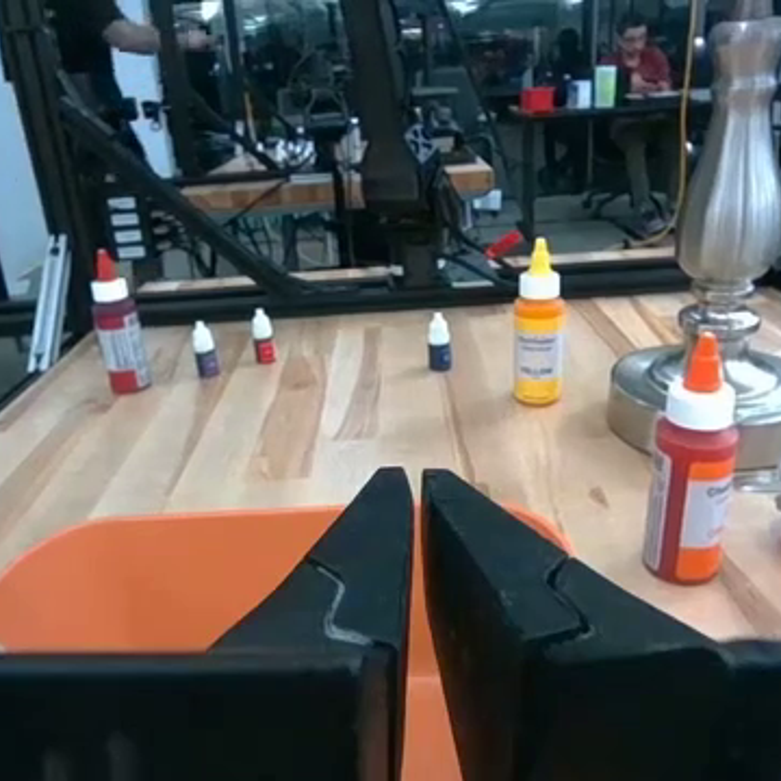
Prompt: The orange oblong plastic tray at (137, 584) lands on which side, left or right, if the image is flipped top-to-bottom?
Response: Left

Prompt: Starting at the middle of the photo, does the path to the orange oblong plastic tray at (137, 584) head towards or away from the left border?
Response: Towards

